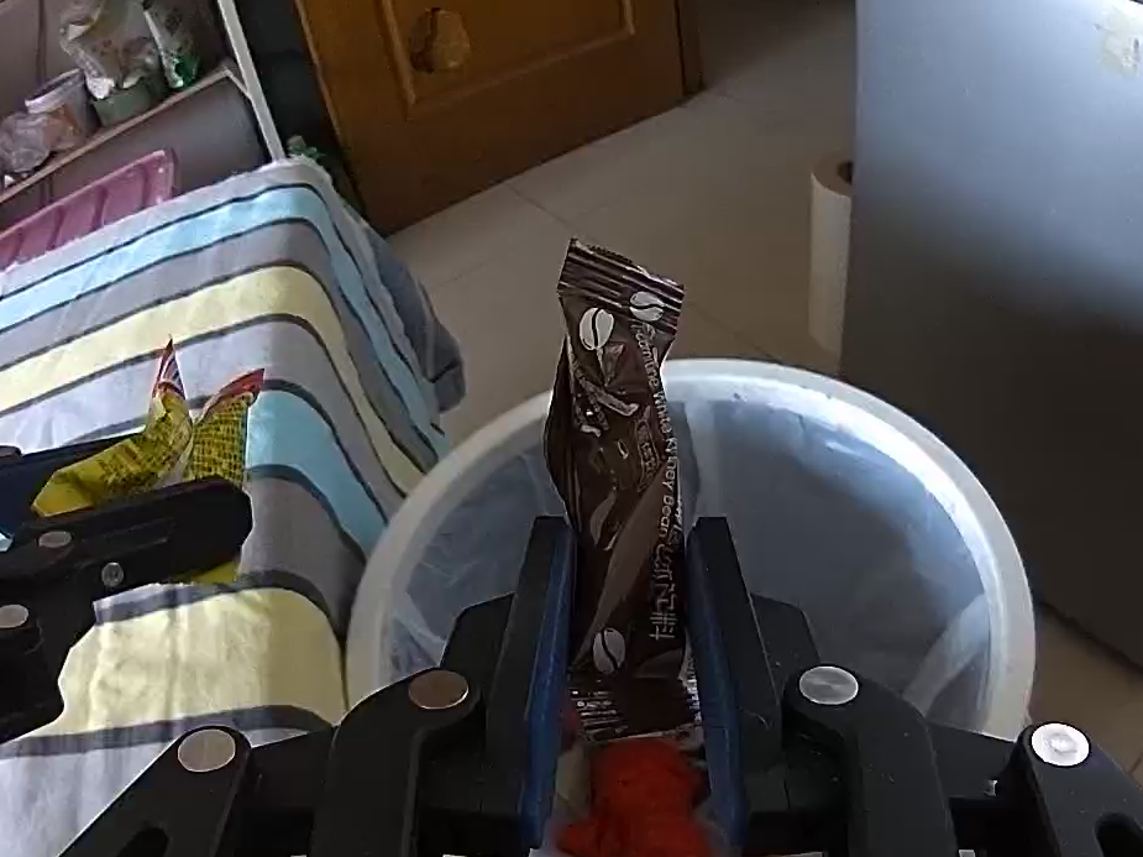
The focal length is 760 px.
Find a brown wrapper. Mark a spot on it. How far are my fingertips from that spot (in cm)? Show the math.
Where the fingertips would meet: at (628, 565), depth: about 12.9 cm
Brown wrapper: at (611, 440), depth: about 12.3 cm
Ahead = object depth - fingertip depth = 12.3 - 12.9 = -0.6 cm
Right of the fingertips: about -0.3 cm
Down from the fingertips: about -2.3 cm
Straight-line distance = sqrt(ahead^2 + right^2 + down^2) = sqrt((-0.6)^2 + (-0.3)^2 + (-2.3)^2) = 2.4 cm
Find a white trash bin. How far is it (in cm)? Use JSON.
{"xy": [850, 507], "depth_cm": 31.7}
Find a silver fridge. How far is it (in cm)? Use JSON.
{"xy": [1118, 123], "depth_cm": 38.8}
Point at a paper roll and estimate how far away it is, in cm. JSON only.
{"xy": [829, 178], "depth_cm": 86.7}
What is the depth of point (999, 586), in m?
0.230
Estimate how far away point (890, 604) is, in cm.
30.6
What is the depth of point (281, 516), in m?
0.248
